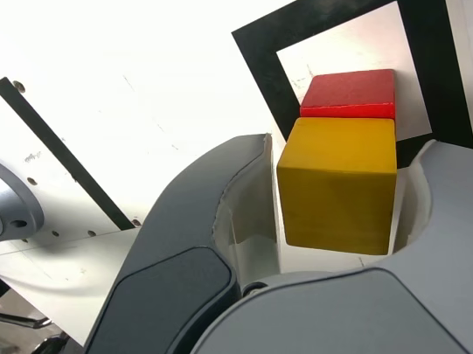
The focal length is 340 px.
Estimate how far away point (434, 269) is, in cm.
6.1
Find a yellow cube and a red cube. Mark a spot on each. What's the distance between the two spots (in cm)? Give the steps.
Yellow cube: pixel (337, 166), depth ~ 11.5 cm
Red cube: pixel (359, 93), depth ~ 14.9 cm
Offset in the image plane ~ 3.6 cm
Depth offset = 14.9 - 11.5 = 3.4 cm
Distance = sqrt(offset in the image plane**2 + depth offset**2) = sqrt(3.6**2 + 3.4**2) = 5.0 cm
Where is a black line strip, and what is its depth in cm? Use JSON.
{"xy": [3, 86], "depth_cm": 24.5}
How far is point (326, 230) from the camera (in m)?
0.13
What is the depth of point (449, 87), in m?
0.17
